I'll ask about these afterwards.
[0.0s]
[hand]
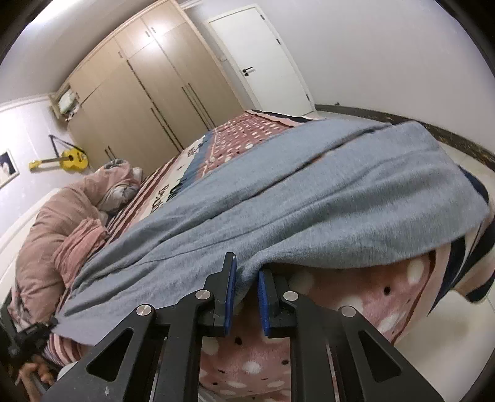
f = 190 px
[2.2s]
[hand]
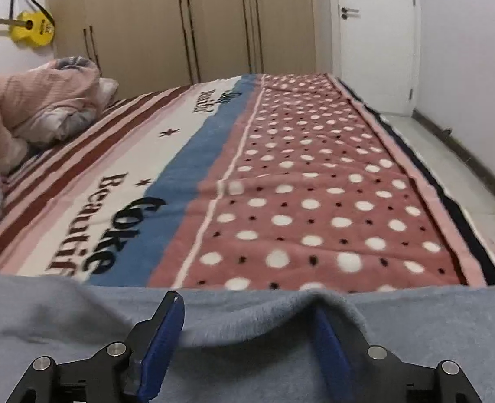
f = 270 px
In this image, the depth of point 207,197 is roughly 32.2 cm.
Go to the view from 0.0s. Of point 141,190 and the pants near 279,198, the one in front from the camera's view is the pants near 279,198.
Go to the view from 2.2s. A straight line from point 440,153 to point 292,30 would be 139.7 cm long.
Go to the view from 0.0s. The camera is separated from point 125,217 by 71.5 cm.
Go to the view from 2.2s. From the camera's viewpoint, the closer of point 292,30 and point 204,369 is point 204,369.
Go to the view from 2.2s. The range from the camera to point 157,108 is 79.9 cm.
